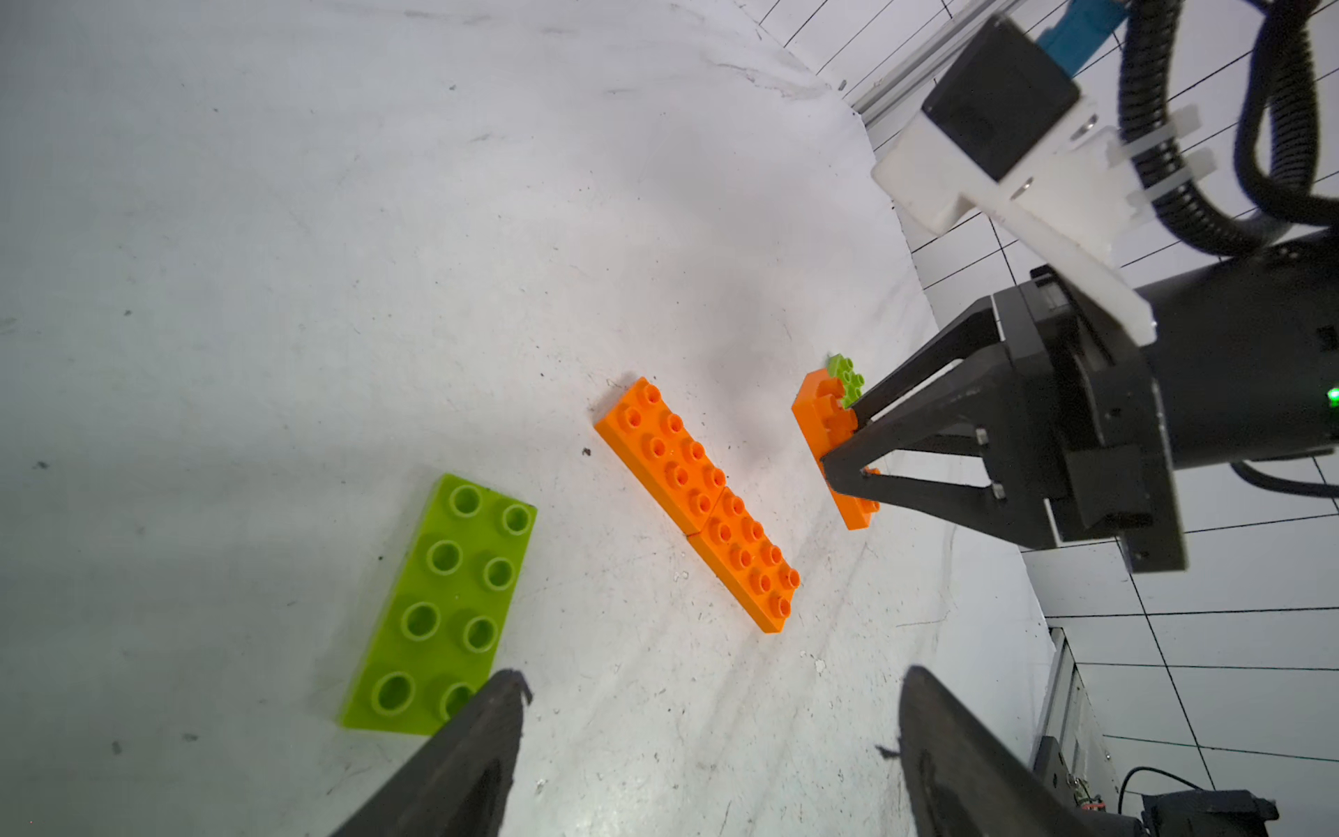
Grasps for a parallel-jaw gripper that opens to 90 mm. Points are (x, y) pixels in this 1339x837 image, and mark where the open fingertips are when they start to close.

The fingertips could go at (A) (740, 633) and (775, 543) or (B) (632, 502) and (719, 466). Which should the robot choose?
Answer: B

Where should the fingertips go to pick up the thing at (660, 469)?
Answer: [[680, 560], [718, 462]]

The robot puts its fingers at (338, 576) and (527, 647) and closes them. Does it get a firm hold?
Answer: Yes

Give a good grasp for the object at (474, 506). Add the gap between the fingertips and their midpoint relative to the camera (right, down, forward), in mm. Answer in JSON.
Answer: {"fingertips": [[347, 572], [532, 622]], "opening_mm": 54, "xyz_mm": [-70, 49, 137]}

